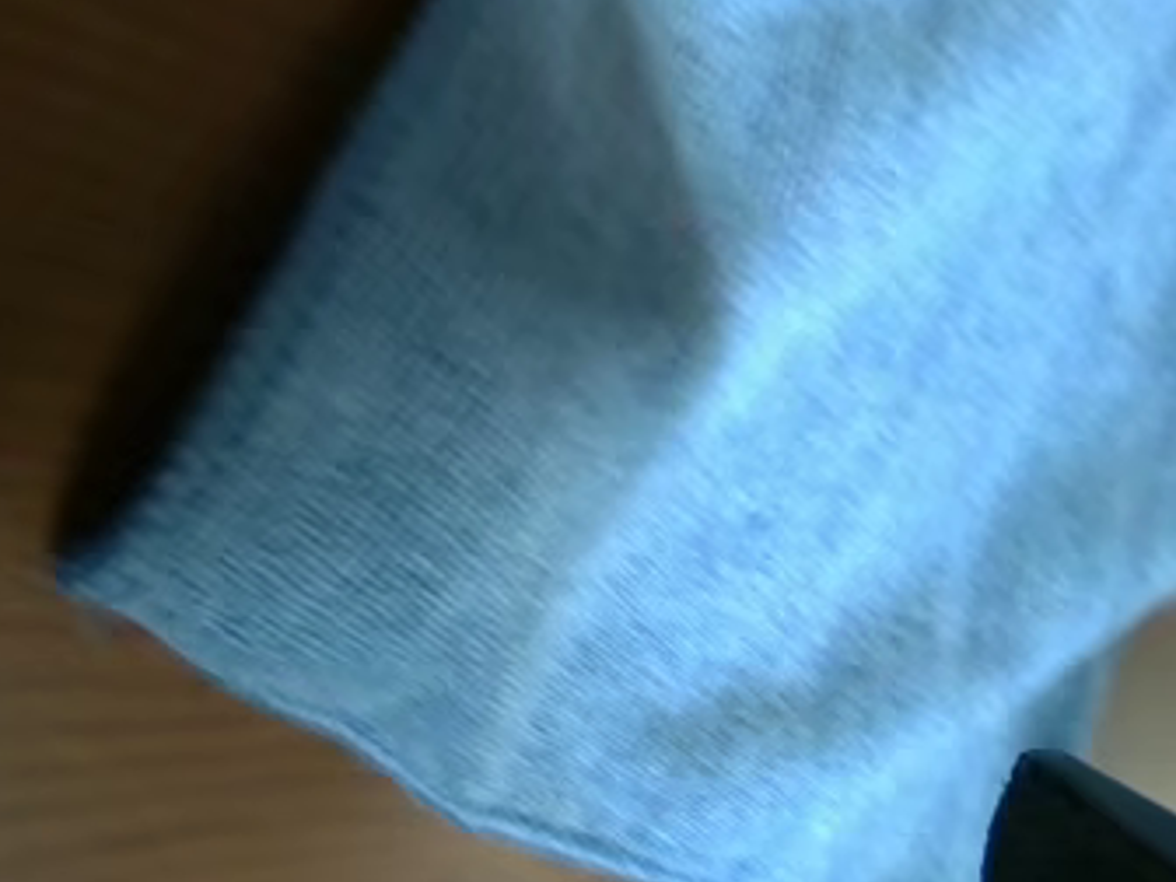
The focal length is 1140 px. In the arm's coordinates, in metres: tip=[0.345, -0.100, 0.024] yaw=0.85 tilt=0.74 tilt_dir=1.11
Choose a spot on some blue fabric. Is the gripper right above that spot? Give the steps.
Blue fabric: pixel (771, 386)
Going straight down, the gripper lands at: (225, 646)
Error right in the picture ≈ 0.093 m
Error up in the picture ≈ 0.014 m
Picture right, in the arm's axes = (cos(yaw), sin(yaw)) = (cos(0.85), sin(0.85)) = (0.660, 0.751)
Picture up, in the arm's axes = (-sin(yaw), cos(yaw)) = (-0.751, 0.660)
Move = error right × picture right + error up × picture up = 0.093 × (0.660, 0.751) + 0.014 × (-0.751, 0.660) = (0.051, 0.079) m
New position = tip + move = (0.345, -0.100) + (0.051, 0.079) = (0.396, -0.021) m
Length of the move = √(0.051² + 0.079²) = 0.094 m
Lined up (within 0.02 m)? 0.094 ≥ 0.02, so no
